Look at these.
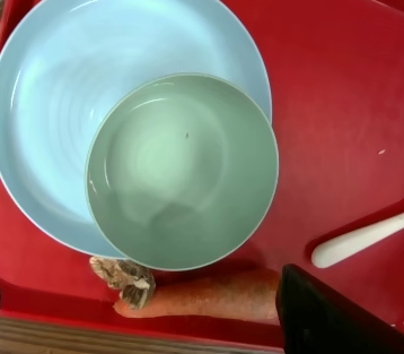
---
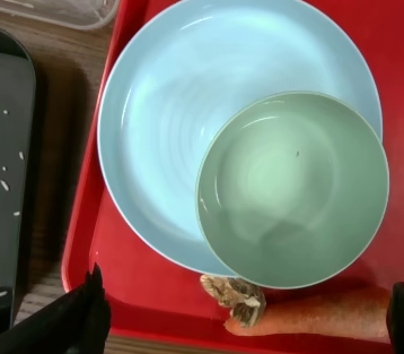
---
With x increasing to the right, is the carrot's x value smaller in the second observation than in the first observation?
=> no
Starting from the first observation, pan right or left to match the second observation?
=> left
